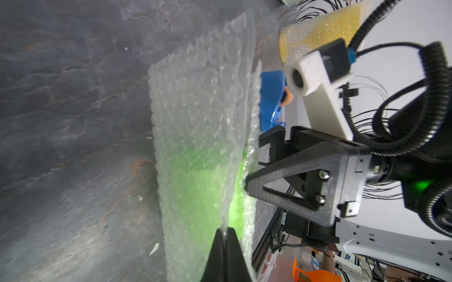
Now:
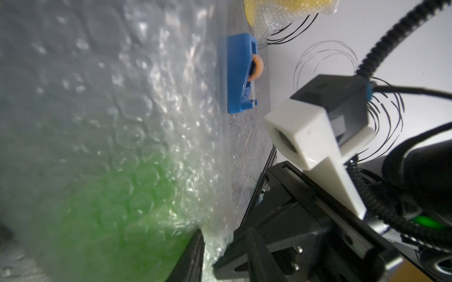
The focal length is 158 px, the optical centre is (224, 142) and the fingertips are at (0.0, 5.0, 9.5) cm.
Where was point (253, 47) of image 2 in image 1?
[286, 81]
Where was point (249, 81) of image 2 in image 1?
[280, 106]
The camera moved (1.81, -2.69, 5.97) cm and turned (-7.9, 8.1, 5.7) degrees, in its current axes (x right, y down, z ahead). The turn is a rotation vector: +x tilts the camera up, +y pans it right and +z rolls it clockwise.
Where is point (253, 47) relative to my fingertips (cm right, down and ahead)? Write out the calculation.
Same point in image 1: (286, 81)
Lens distortion: small
Corrected for the turn = (286, 81) rotated by (7.9, -8.1, -5.7) degrees = (257, 53)
Disparity in y = 53 - 47 = 6 px, too small to triangulate
Depth: about 26.2 cm
Right of the camera: about 4.9 cm
Down from the camera: about -14.7 cm
Offset = (right, down, depth) - fingertips = (4.9, -14.7, 26.2) - (0.0, 5.0, 9.5) = (4.9, -19.7, 16.7) cm
Would the fingertips close on that exact spot? no
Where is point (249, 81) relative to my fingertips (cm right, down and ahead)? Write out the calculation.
Same point in image 1: (280, 106)
Lens distortion: small
Corrected for the turn = (280, 106) rotated by (7.9, -8.1, -5.7) degrees = (253, 80)
Disparity in x = 253 - 249 = 4 px, too small to triangulate
Depth: about 27.4 cm
Right of the camera: about 4.3 cm
Down from the camera: about -10.0 cm
Offset = (right, down, depth) - fingertips = (4.3, -10.0, 27.4) - (0.0, 5.0, 9.5) = (4.3, -15.0, 17.9) cm
Would the fingertips close on that exact spot? no
